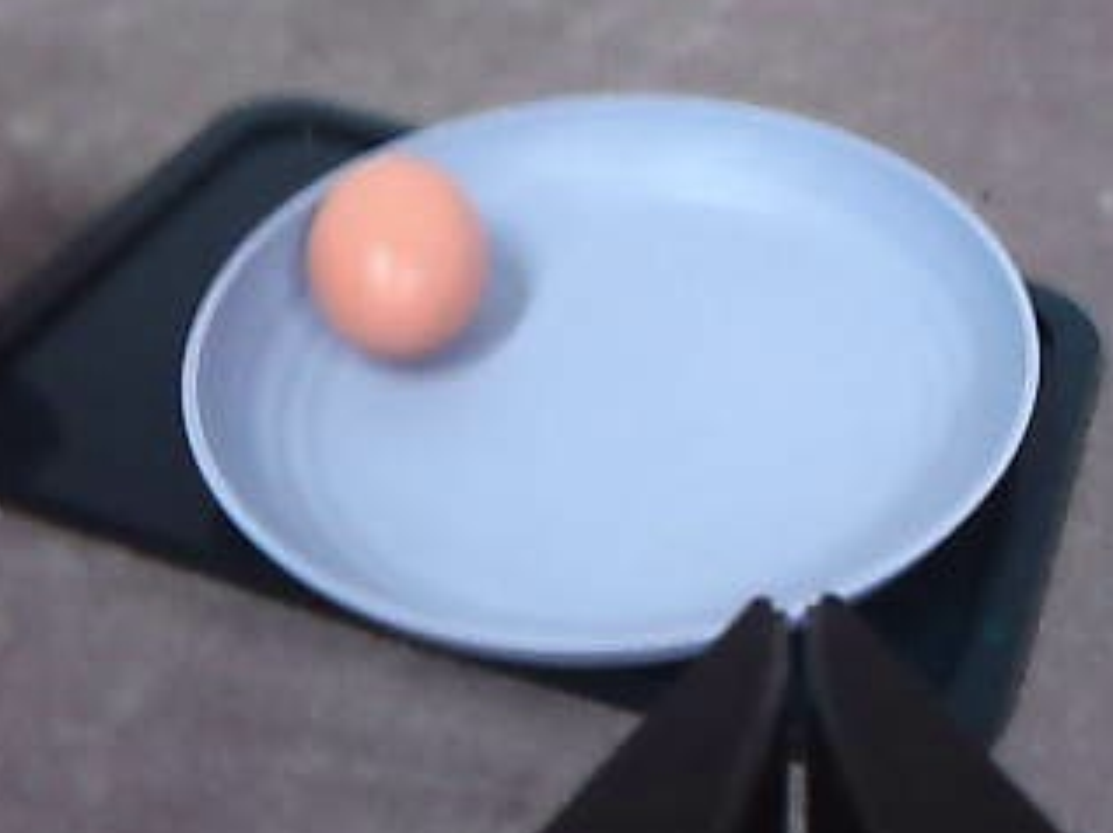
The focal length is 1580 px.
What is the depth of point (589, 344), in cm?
40.6
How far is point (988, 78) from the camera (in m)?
0.545
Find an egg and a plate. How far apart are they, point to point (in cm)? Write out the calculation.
Egg: at (397, 243), depth ≈ 37.8 cm
Plate: at (740, 376), depth ≈ 40.0 cm
Gap across the image ≈ 8.8 cm
Depth gap = 40.0 - 37.8 = 2.2 cm
Total distance = sqrt(gap across the image^2 + depth gap^2) = sqrt(8.8^2 + 2.2^2) = 9.1 cm
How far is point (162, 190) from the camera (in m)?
0.450
